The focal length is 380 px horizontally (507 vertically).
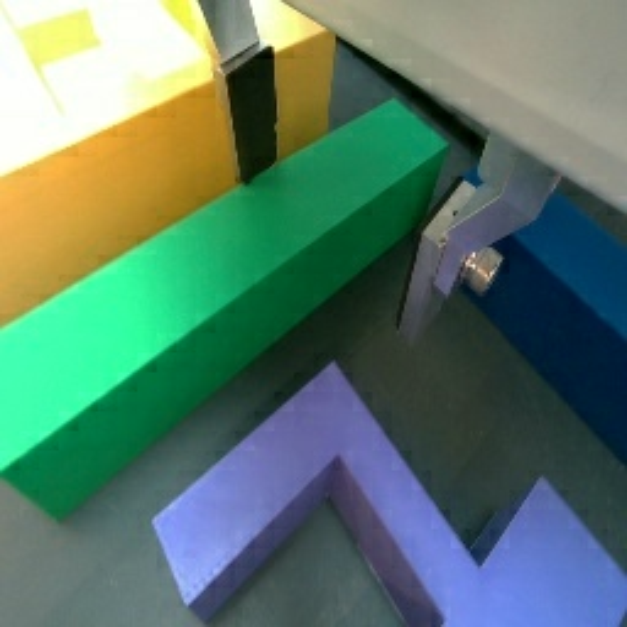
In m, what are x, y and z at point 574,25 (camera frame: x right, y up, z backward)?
(0.036, 0.029, -0.050)

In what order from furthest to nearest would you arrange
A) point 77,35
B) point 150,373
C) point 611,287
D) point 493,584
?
1. point 77,35
2. point 611,287
3. point 150,373
4. point 493,584

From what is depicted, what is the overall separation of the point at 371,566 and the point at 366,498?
0.030 metres

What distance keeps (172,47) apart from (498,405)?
0.201 meters

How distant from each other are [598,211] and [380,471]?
0.182 metres

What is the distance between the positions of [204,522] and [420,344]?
0.111 meters

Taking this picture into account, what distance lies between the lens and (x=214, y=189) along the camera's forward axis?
0.197 m

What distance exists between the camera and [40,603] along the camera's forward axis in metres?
0.119

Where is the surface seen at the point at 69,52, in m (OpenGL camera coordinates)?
(-0.121, 0.100, -0.193)

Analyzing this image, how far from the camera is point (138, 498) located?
0.136m

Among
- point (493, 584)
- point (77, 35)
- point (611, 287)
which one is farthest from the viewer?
point (77, 35)

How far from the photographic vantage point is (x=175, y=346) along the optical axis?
0.412 ft

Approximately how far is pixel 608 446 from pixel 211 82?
0.205 meters

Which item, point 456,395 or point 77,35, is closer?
point 456,395

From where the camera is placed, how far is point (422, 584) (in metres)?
0.103

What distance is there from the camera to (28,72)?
0.171 meters

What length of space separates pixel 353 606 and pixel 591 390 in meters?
0.116

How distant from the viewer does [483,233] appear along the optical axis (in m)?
0.104

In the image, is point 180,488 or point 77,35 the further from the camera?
point 77,35

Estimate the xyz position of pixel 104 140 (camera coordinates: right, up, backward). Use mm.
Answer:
(-78, 50, -147)

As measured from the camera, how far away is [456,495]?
0.145m

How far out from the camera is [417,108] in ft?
0.860
